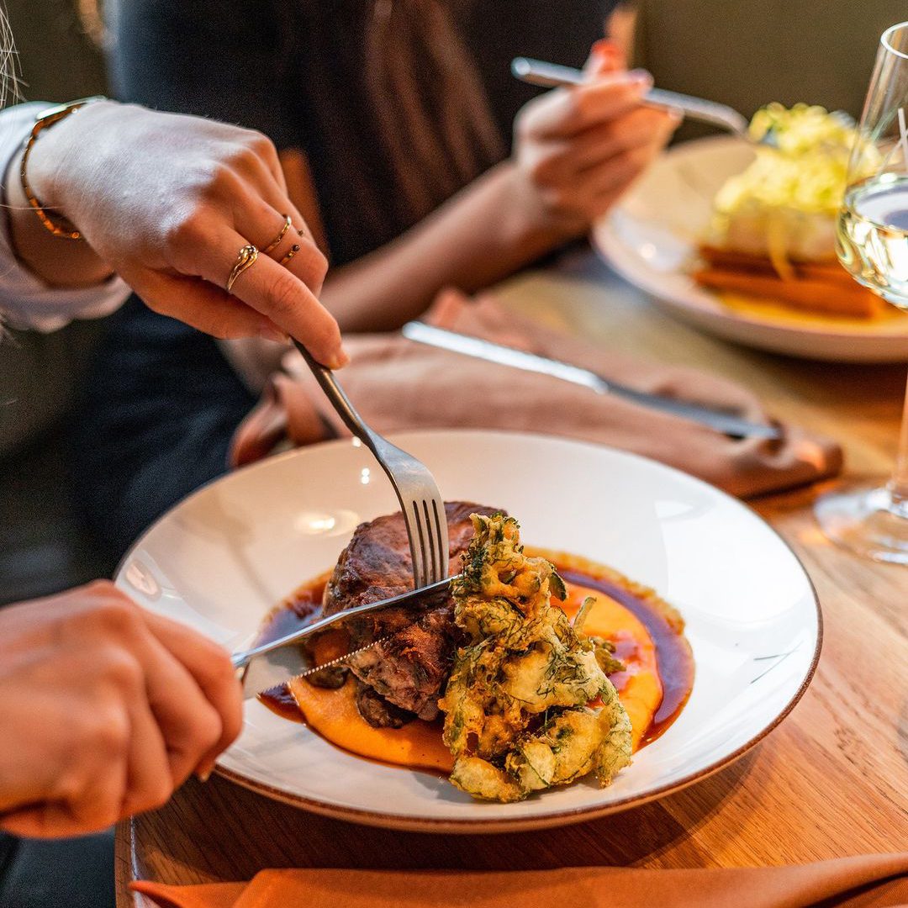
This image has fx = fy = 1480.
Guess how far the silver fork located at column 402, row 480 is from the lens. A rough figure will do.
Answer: 21in
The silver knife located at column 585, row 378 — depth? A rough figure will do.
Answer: 29in
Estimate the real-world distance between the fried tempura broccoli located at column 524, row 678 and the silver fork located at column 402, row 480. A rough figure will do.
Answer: 4in
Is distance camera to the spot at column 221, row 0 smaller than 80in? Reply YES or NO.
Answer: YES
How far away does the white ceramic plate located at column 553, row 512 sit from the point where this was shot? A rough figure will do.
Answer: 25in
